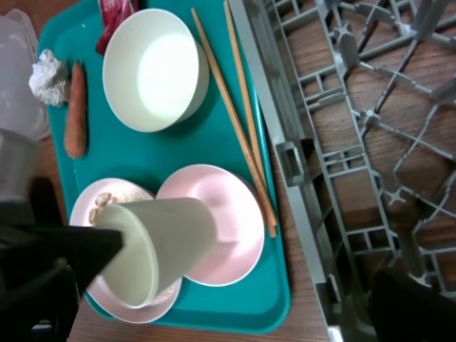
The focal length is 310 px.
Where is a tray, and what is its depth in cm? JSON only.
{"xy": [133, 156], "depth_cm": 38.4}
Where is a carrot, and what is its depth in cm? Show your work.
Location: (76, 131)
Opposite edges: (76, 63), (76, 158)
Apparent size = 158 - 63 = 95 px
Physical size ≈ 12.2 cm
Depth = focal length × physical size / apparent size = 310 × 12.2 / 95 = 39.8 cm
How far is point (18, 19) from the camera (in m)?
0.440
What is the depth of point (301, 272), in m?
0.311
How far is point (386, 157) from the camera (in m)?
0.263
